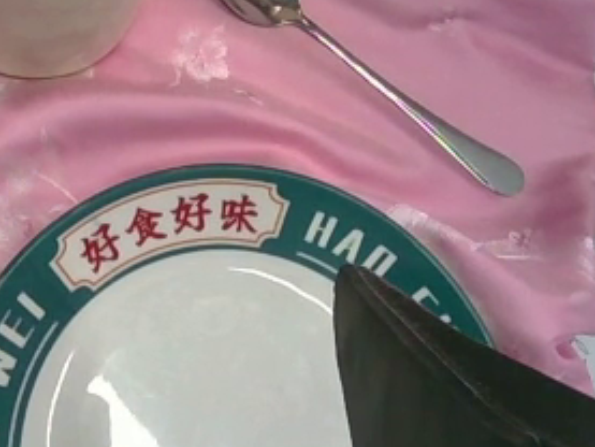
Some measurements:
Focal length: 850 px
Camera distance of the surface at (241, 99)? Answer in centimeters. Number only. 32.6
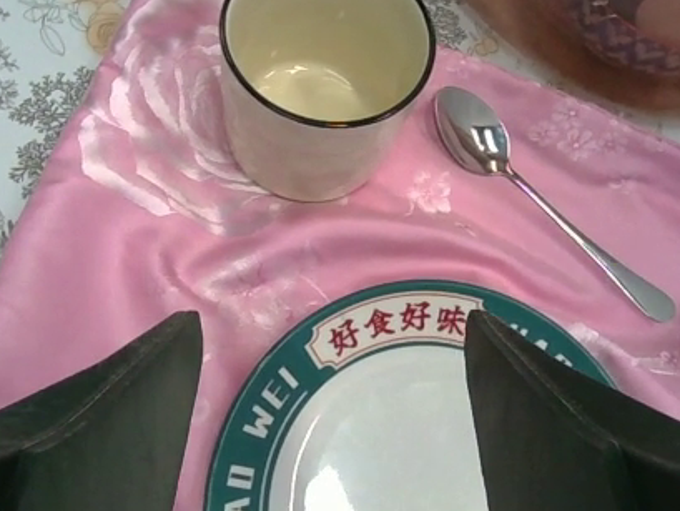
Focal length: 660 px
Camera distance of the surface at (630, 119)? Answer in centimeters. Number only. 37.9
